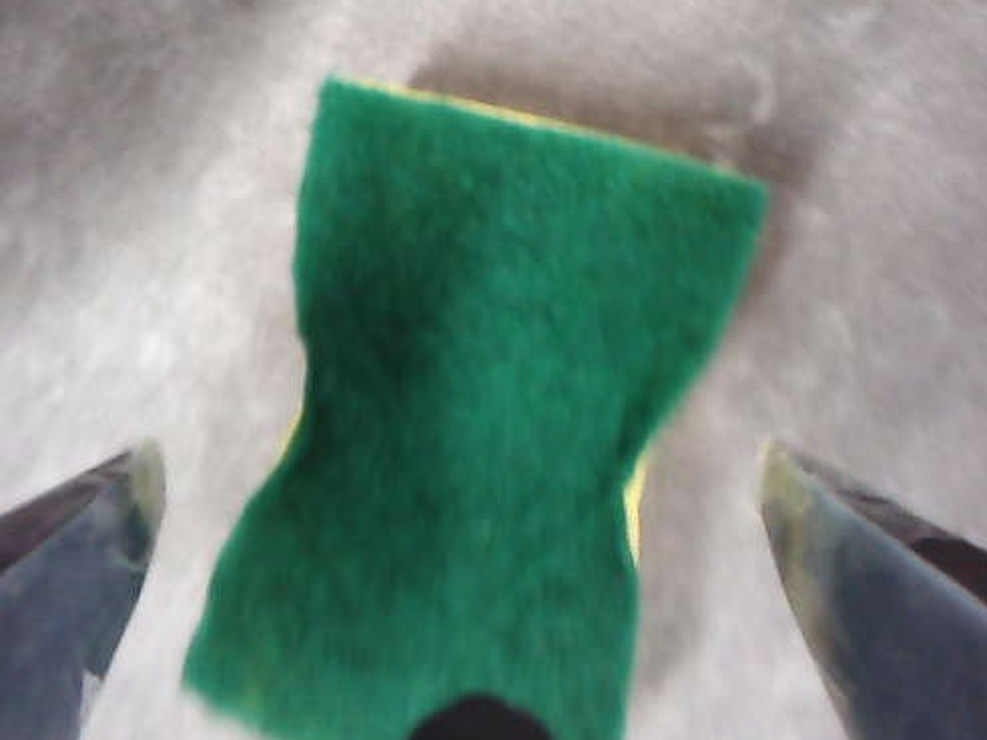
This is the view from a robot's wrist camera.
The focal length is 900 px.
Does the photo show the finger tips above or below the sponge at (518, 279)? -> Below
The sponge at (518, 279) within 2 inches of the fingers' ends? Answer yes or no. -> Yes
